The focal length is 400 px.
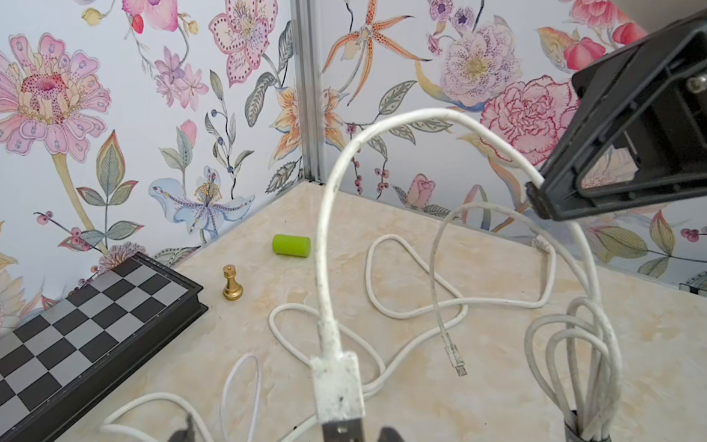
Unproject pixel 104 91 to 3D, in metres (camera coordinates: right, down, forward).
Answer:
(-0.336, -0.164, 0.498)

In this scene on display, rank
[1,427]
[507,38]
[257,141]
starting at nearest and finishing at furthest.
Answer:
1. [1,427]
2. [507,38]
3. [257,141]

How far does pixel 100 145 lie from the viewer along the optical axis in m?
0.509

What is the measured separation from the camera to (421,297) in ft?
1.868

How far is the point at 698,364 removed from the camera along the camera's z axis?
49.4 centimetres

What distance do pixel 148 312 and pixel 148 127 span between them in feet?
0.846

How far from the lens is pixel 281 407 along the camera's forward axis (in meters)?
0.427

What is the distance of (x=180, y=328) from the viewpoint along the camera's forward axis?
1.671 feet

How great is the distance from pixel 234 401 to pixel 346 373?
1.220 ft

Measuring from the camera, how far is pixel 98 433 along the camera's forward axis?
1.278 ft

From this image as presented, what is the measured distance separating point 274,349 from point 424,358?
0.178 m

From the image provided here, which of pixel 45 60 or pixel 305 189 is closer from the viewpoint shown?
pixel 45 60

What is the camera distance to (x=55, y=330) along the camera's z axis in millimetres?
457

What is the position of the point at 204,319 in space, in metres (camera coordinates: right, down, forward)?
(-0.208, 0.128, 0.531)

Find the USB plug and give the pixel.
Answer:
(342, 438)

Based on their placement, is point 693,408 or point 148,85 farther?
point 148,85

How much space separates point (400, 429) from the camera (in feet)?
1.359

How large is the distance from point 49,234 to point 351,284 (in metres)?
0.416
